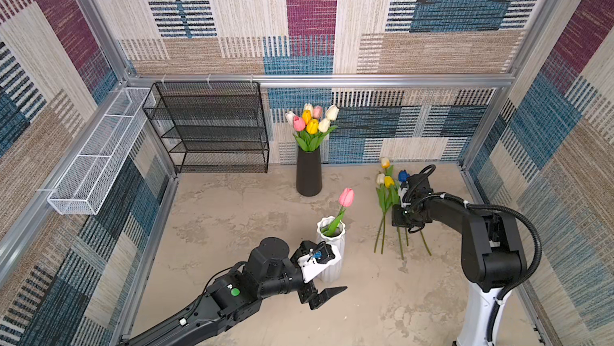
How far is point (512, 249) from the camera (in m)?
0.567
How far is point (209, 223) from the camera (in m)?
1.070
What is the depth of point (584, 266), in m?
0.747
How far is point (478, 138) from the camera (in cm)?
117.9
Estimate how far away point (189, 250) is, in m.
1.008
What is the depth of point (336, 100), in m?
1.069
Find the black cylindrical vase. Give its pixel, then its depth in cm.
(309, 177), 112.4 cm
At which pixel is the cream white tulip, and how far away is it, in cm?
(332, 111), 92.8 cm
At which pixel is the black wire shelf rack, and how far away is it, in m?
(206, 127), 1.131 m
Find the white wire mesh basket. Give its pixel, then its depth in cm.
(129, 113), 91.3 cm
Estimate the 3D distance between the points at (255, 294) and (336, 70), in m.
0.735
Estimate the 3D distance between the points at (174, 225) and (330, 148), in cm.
64.7
